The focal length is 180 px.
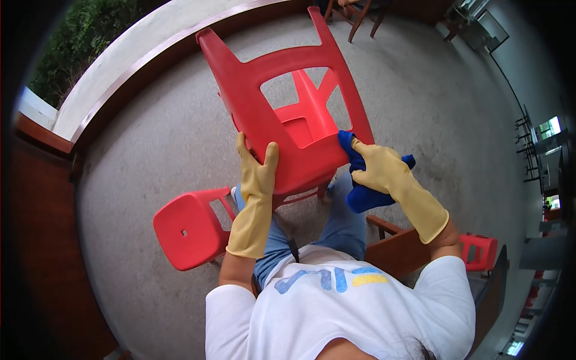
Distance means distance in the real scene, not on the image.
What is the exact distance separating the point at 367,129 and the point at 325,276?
341 mm

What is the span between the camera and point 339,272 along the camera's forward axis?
272 mm

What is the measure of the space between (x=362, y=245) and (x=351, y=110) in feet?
1.51

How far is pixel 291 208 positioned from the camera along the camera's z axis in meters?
1.15

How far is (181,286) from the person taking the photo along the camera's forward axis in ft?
3.30

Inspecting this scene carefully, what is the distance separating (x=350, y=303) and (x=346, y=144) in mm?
290

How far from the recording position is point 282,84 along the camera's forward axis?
1285mm

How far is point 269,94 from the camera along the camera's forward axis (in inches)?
49.44

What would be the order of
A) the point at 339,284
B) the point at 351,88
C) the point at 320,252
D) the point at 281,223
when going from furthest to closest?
the point at 281,223 → the point at 320,252 → the point at 351,88 → the point at 339,284

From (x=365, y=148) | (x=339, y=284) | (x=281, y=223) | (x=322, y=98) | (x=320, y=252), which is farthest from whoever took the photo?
(x=281, y=223)

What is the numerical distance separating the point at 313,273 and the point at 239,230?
0.17 metres

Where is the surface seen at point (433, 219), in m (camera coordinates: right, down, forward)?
(0.261, 0.070, 0.263)

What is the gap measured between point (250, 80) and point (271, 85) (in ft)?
3.57

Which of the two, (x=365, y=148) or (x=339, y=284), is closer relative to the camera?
(x=339, y=284)

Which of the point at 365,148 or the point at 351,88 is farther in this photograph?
the point at 351,88

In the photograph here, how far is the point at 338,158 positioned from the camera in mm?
381

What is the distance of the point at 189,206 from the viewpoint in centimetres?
63.9

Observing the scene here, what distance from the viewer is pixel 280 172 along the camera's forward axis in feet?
1.21

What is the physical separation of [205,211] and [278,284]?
0.49 m

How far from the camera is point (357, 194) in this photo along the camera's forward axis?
36.2 cm

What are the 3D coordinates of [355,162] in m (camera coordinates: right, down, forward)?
(0.127, -0.040, 0.362)

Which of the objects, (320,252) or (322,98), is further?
(322,98)

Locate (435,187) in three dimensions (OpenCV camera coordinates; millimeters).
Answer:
(1338, 50, 1351)
